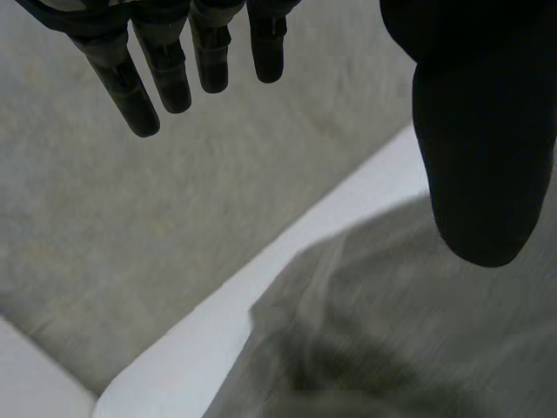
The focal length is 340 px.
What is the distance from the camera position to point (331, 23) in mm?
620

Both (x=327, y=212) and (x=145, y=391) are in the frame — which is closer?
(x=145, y=391)

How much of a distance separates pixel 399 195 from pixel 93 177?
0.451 metres

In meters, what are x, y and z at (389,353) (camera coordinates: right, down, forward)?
(0.080, 0.103, 0.247)

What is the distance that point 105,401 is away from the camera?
509mm

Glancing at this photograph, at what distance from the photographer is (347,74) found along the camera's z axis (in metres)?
0.640

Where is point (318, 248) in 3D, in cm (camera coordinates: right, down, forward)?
(5.4, 5.0, 46.6)

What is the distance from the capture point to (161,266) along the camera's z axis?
0.568 m

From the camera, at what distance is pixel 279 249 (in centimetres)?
56.7

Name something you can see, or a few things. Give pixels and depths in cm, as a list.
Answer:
- towel (418, 340): 24.2 cm

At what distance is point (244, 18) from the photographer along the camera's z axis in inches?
22.53

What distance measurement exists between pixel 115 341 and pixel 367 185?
486 mm

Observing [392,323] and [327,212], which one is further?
[327,212]

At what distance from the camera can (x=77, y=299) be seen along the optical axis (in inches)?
20.98

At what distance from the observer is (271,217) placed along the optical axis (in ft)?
2.030

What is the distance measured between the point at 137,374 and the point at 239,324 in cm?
20.9

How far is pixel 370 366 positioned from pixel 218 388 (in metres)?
0.173

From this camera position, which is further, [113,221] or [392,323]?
[113,221]
